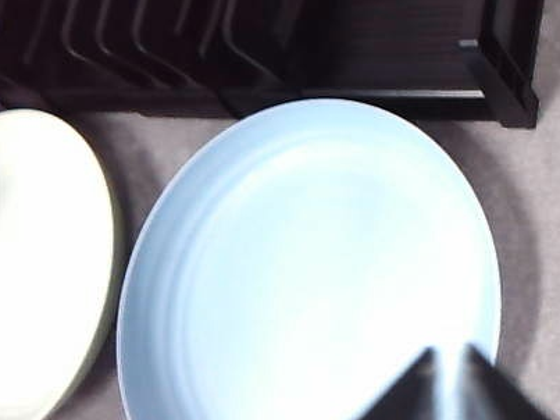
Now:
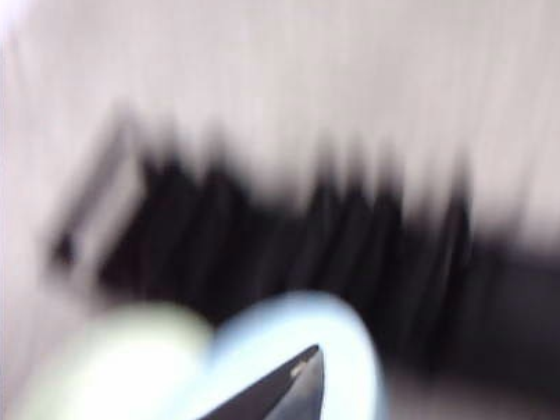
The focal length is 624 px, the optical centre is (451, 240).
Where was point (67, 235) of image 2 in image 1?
out of view
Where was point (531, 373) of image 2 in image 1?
[422, 80]
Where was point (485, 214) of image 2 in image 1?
out of view
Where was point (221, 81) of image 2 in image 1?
out of view
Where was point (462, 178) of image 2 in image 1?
out of view
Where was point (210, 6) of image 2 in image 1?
out of view
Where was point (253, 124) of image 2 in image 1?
out of view
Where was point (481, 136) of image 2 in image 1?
out of view
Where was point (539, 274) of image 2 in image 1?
out of view
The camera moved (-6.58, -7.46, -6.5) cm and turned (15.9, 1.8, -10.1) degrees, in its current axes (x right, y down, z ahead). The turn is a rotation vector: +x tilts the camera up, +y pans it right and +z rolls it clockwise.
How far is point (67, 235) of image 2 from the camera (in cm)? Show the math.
In image 1: out of view, so can't triangulate
Depth by eye ≈ 56.3 cm
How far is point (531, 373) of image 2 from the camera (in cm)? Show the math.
In image 1: (422, 80)
Lens distortion: small
Corrected for the turn = (422, 80) rotated by (-15.9, -1.8, 10.1) degrees = (416, 251)
Shift in y = 251 − 373 = -122 px
Pixels from centre = 251 − 240 = 11 px
Depth = (focal length × move down − pixels from centre × move ahead) / shift = (624 × (-7.46) − 11 × (-6.5)) / (-122) = (-4655.04 − (-71.5)) / (-122) = -4583.54 / (-122) = 37.6 cm
